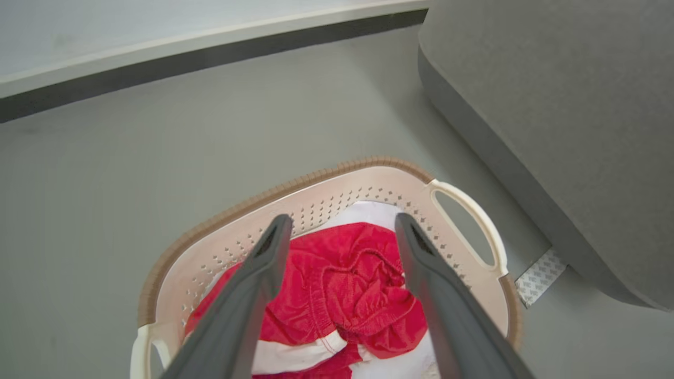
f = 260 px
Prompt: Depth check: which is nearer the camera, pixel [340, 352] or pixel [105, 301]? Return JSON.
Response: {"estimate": "pixel [340, 352]"}

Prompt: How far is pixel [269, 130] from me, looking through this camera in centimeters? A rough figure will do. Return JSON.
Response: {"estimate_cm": 46}

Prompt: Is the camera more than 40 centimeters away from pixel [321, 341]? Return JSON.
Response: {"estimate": false}

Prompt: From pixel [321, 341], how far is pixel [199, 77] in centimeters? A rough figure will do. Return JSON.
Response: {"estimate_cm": 51}

